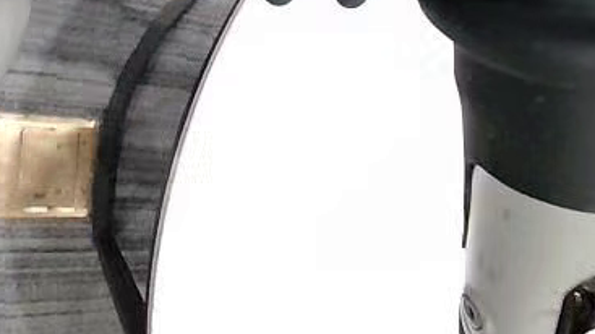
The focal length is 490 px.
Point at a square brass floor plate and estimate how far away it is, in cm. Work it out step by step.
Position in the image: (36, 158)
Edge pixels: (32, 218), (39, 117)
Apparent span = √((39 - 32)² + (218 - 117)²) = 101 px
Actual span ≈ 10.8 cm
Distance = focal length · actual span / apparent span = 490 · 10.8 / 101 = 52.4 cm
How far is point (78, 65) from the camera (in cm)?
54.1
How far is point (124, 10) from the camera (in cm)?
55.7
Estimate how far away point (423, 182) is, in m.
0.32
